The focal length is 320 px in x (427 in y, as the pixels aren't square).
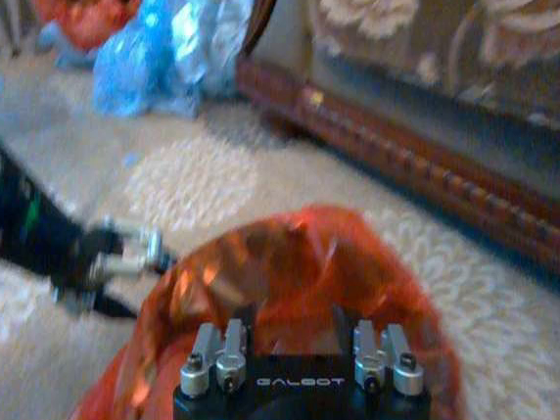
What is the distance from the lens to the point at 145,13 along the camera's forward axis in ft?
3.493

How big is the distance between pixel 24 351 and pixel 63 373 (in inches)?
3.04

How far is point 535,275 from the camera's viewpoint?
64.5 centimetres

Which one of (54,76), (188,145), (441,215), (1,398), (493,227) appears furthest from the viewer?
(54,76)

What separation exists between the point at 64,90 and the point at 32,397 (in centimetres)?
96.5

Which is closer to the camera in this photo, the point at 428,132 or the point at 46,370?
the point at 46,370

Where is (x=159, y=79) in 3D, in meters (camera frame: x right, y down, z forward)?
(-0.411, -0.332, 1.076)

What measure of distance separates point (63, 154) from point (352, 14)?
804 mm

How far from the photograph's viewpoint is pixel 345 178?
83.7cm

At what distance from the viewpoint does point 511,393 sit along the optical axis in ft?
1.612

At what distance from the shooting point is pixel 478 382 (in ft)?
1.640

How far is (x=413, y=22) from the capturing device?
518 millimetres

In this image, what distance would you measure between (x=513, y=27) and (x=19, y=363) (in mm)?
805

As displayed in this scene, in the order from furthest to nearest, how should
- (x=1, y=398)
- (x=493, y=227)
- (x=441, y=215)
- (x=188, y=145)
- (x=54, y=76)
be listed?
(x=54, y=76), (x=188, y=145), (x=441, y=215), (x=493, y=227), (x=1, y=398)

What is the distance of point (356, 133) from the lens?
2.398 ft

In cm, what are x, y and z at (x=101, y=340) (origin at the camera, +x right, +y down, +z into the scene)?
(-29.3, 16.0, 51.3)

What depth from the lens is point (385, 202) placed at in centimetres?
77.2

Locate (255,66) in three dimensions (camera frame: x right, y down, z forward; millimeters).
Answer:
(-71, -306, 906)

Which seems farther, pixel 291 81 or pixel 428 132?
pixel 291 81

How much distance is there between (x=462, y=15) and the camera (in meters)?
0.472

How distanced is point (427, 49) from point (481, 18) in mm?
76

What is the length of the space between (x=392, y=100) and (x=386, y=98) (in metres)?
0.013

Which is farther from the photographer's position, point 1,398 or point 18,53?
point 18,53
